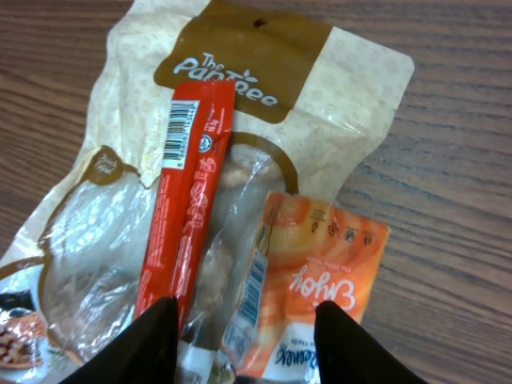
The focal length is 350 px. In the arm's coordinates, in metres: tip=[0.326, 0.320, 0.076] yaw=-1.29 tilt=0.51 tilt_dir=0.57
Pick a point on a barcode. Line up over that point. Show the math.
Barcode: at (185, 107)
Going straight down, the gripper lands at: (266, 285)
Gap right in the image: about -0.038 m
Gap up in the image: about 0.075 m
Image right, in the arm's axes = (cos(yaw), sin(yaw)) = (cos(-1.29), sin(-1.29)) = (0.277, -0.961)
Image up, in the arm's axes = (-sin(yaw), cos(yaw)) = (0.961, 0.277)
Move = gap right * image right + gap up * image up = -0.038 * (0.277, -0.961) + 0.075 * (0.961, 0.277) = (0.062, 0.057) m
Target = tip + move = (0.326, 0.320) + (0.062, 0.057) = (0.388, 0.377) m
Distance to move = sqrt(0.062^2 + 0.057^2) = 0.084 m
Already lined up (within 0.02 m)? 0.084 >= 0.02, so no
